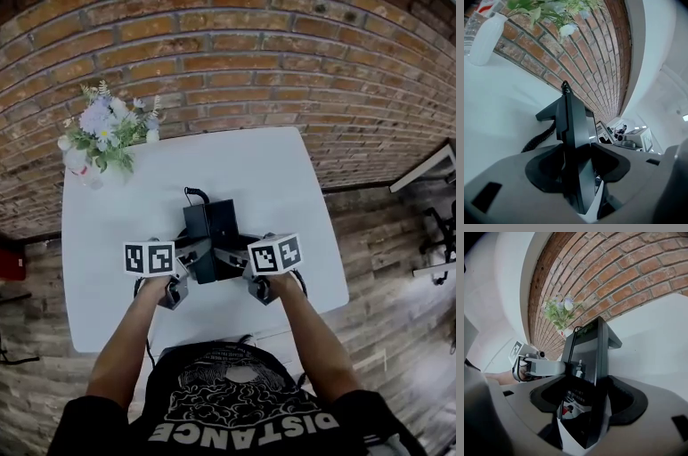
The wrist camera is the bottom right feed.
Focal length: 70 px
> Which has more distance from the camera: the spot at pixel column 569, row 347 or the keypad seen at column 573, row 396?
Out of the keypad seen at column 573, row 396 and the spot at pixel column 569, row 347, the one further from the camera is the spot at pixel column 569, row 347.
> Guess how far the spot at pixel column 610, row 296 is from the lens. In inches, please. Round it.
The depth of the spot at pixel column 610, row 296 is 10 in.
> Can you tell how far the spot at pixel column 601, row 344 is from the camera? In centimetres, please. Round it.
The z-distance from the camera to the spot at pixel column 601, row 344 is 10 cm.
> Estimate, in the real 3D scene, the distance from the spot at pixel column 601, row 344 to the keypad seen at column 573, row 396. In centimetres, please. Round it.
The direct distance between the spot at pixel column 601, row 344 and the keypad seen at column 573, row 396 works out to 10 cm.
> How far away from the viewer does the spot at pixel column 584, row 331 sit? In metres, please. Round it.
Seen from the camera, the spot at pixel column 584, row 331 lies at a depth of 0.13 m.
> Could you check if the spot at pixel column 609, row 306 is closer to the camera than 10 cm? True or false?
false
